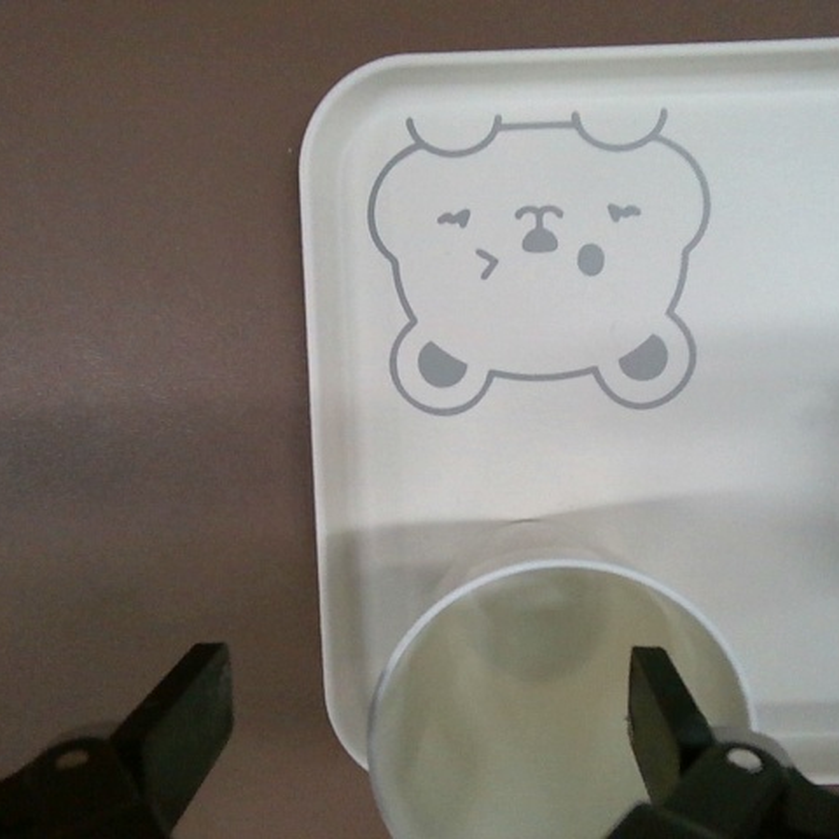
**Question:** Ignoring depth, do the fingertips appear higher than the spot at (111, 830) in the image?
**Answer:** yes

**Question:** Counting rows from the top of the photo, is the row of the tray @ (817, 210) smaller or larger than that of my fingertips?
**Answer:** smaller

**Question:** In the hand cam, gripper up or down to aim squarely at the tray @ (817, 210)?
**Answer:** up

